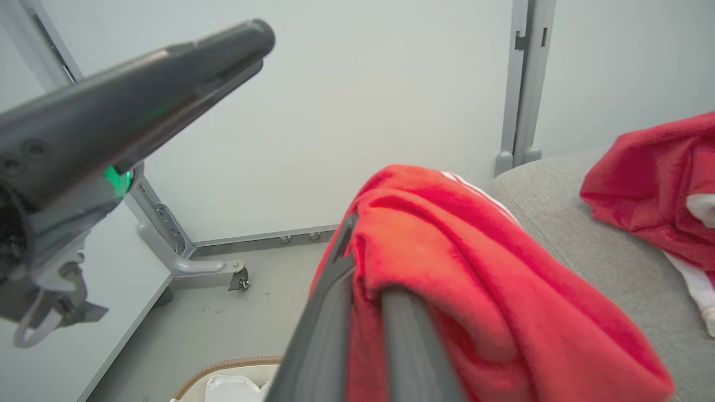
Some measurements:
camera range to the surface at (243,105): 25.4 inches.
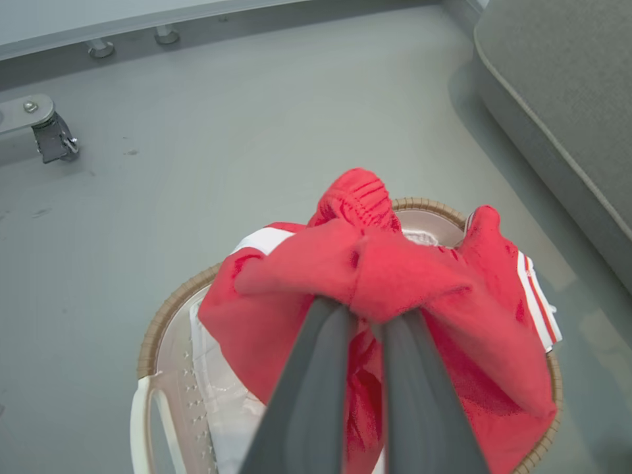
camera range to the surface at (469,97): 21.6 inches.
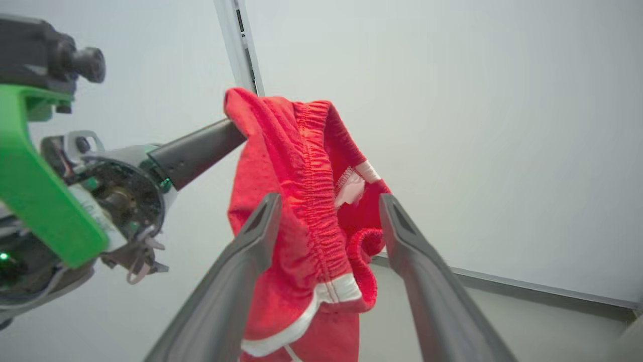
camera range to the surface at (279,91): 28.8 inches.
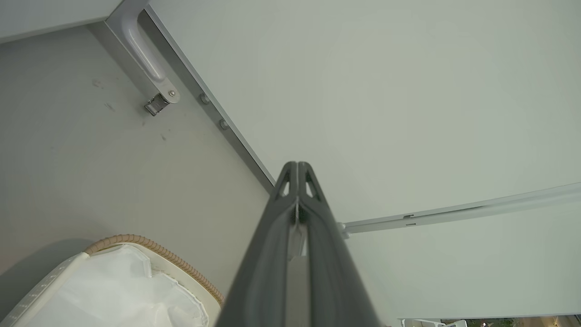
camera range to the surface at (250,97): 24.8 inches.
